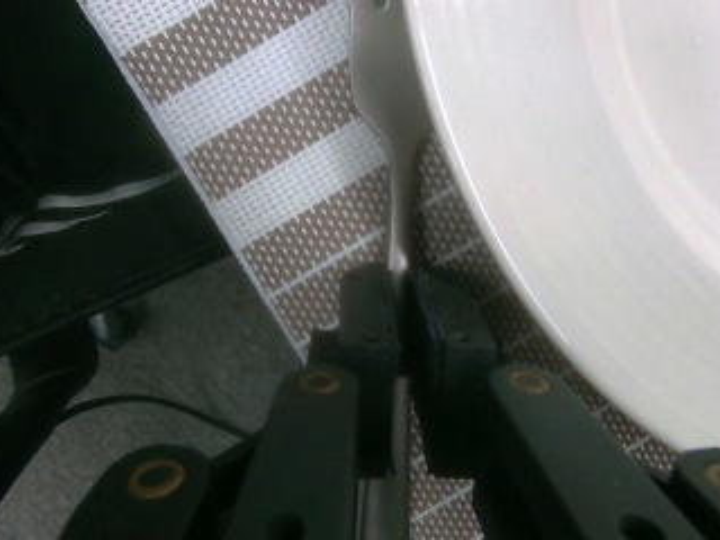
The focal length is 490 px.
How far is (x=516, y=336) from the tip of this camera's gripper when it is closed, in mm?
40

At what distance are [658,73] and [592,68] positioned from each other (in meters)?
0.016

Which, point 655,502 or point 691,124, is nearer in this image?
point 655,502

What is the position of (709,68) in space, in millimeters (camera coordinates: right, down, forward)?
(80, -46, 112)

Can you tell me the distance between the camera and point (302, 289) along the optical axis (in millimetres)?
123

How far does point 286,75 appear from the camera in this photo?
11.3 centimetres

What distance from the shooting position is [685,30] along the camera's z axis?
11.0cm

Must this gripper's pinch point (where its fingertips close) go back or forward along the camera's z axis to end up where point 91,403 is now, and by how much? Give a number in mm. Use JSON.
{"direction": "forward", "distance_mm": 746}

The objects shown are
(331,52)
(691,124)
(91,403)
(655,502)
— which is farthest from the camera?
(91,403)

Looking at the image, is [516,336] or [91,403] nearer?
[516,336]

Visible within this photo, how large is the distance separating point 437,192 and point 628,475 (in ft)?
0.207

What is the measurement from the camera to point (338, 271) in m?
0.111

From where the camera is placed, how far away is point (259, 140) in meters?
0.115

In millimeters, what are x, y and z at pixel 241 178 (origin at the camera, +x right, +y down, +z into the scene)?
(-28, -22, 117)

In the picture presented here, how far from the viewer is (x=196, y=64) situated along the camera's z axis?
11.0 centimetres

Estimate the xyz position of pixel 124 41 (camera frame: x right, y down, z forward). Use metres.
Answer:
(-0.053, -0.051, 0.108)

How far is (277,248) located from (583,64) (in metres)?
0.082

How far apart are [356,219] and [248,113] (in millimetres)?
38

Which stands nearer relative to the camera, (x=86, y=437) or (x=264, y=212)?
(x=264, y=212)

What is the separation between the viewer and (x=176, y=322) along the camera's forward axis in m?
0.859

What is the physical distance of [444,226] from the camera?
10.5 centimetres

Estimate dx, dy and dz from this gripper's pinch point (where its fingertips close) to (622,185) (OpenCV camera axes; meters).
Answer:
(0.053, -0.026, 0.001)

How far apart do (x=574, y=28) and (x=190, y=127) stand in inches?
3.51

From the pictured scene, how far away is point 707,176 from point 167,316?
33.75 inches

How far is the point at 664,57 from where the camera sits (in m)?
0.111

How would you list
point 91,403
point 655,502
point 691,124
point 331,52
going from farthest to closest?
point 91,403
point 691,124
point 331,52
point 655,502

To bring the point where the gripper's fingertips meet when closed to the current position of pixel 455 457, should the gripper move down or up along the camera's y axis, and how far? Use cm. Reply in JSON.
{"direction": "down", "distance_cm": 2.3}
